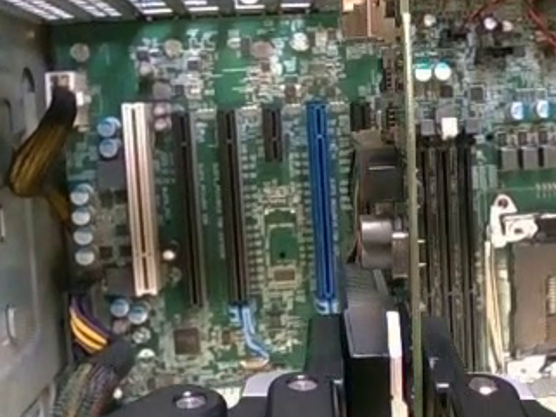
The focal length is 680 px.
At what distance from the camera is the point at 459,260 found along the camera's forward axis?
0.32 metres

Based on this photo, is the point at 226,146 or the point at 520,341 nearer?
the point at 226,146

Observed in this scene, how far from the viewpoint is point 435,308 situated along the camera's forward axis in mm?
326

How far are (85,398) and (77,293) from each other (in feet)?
0.21

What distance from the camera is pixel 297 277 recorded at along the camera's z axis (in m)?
0.33

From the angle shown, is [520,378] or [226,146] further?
[520,378]

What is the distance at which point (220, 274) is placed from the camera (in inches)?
12.73

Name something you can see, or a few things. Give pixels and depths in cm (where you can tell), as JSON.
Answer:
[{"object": "green motherboard", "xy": [272, 237], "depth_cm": 32.3}, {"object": "gpu", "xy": [385, 213]}]

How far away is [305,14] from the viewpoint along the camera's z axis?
31.2 cm

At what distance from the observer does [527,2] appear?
0.31 meters

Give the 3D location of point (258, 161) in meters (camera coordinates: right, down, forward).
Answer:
(-0.008, -0.022, 0.318)

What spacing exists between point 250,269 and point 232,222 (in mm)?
25

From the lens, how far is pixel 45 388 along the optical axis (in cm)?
30.5

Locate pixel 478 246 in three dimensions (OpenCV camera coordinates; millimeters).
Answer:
(96, 18, 323)

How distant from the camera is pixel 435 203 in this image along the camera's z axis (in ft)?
1.05

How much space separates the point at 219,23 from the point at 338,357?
0.714ft
